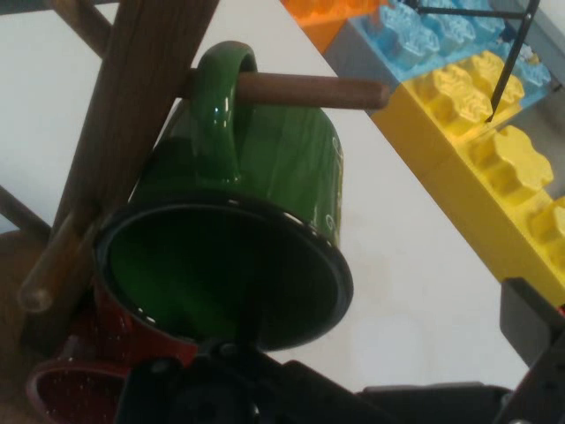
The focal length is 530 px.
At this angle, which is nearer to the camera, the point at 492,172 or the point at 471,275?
the point at 471,275

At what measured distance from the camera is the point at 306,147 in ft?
0.608

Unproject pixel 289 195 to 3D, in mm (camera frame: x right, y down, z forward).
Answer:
(2, -5, 163)

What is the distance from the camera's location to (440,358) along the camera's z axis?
0.514m

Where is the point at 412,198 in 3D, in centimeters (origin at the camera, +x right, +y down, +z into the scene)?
(14.9, -1.5, 61.8)

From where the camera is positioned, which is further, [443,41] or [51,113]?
[443,41]

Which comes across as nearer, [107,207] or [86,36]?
[86,36]

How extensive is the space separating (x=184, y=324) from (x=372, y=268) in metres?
0.353

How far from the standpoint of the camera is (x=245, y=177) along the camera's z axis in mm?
160

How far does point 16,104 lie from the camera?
0.437 m

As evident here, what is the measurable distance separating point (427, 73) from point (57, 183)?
71.2 cm

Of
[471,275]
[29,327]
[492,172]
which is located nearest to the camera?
[29,327]

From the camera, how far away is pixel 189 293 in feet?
0.669

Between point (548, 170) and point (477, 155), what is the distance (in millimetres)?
124

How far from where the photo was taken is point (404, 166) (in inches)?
25.26

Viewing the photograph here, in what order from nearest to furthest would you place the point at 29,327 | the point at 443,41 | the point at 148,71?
the point at 148,71
the point at 29,327
the point at 443,41

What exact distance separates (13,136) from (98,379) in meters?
0.219

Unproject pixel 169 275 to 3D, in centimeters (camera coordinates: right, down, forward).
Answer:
(-4.4, 2.4, 20.3)

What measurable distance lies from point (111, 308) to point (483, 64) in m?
0.951

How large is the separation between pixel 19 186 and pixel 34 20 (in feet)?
0.596

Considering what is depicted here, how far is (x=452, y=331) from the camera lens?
54.0 cm

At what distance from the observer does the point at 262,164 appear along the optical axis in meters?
0.166

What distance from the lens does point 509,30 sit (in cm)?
118.8
